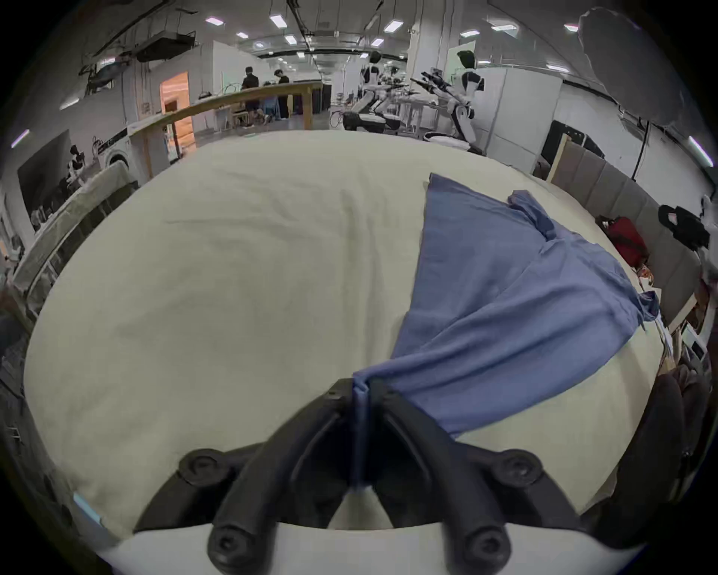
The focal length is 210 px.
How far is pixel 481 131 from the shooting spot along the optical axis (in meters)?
2.426

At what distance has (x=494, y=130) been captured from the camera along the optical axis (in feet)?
7.120

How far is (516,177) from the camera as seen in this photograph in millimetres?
652

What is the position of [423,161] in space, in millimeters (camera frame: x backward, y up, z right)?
(-482, 336, 171)

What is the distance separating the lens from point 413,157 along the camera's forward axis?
499mm

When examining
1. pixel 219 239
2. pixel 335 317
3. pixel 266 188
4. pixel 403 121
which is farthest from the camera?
pixel 403 121

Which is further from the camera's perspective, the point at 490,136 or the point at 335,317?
the point at 490,136

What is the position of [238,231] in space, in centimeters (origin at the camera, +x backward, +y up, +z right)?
(-20.9, 6.4, -13.6)

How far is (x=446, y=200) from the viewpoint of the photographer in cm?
30.4

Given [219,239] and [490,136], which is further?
[490,136]

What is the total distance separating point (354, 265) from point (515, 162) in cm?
327.4

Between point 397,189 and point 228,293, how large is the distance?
28.5cm

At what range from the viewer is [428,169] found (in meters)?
0.430

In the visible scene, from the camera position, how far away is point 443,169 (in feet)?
1.494

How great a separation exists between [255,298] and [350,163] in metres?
0.369

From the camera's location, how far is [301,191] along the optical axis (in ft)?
0.931

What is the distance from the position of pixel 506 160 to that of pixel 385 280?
337.1cm

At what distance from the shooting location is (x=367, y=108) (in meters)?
2.685

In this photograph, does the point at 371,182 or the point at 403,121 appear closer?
the point at 371,182

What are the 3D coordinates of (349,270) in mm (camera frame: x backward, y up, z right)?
(-181, 15, -8)

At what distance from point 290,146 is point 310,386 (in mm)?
635

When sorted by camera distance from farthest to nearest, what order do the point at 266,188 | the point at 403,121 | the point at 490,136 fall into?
the point at 403,121 > the point at 490,136 > the point at 266,188

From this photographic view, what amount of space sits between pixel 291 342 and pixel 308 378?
28mm
